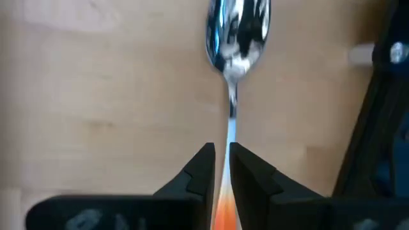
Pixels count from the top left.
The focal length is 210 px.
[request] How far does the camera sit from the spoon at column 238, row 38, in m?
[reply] It's about 0.11 m away.
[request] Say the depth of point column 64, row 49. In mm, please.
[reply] 105 mm or so.
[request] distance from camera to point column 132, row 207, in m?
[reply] Maybe 0.03 m.
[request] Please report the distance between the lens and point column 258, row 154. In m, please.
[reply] Approximately 0.13 m.
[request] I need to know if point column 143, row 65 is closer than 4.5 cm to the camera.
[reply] No
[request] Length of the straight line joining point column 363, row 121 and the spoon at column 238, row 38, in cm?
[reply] Around 10 cm, point to point.
